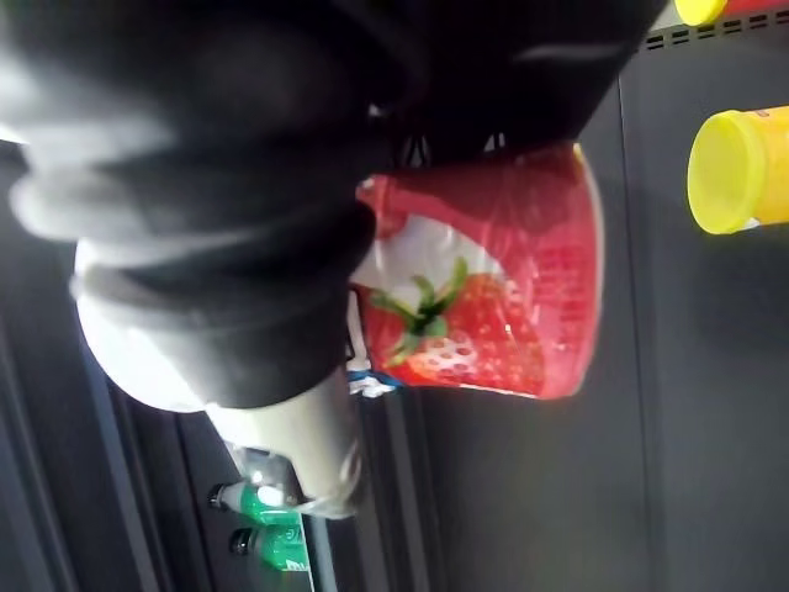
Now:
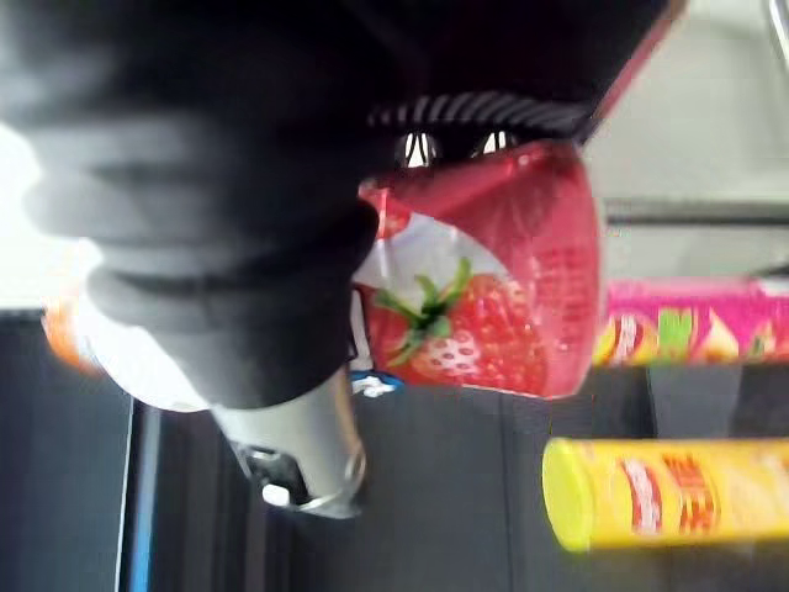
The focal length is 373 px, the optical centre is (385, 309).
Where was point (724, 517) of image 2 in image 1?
out of view
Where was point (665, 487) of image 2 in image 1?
out of view
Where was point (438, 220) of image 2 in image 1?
moved
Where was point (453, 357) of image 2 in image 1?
moved
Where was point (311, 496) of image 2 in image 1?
on the gripper
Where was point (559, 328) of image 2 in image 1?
moved
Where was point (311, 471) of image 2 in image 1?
moved
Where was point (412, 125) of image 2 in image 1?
on the gripper
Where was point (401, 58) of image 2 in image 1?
on the gripper
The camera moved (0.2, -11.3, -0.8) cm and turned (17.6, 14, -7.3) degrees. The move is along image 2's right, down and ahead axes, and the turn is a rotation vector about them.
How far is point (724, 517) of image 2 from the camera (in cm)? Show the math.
Same point in image 1: out of view, so can't triangulate
Depth ~ 25.2 cm
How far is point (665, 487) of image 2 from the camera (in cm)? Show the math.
Same point in image 1: out of view, so can't triangulate
Depth ~ 25.5 cm
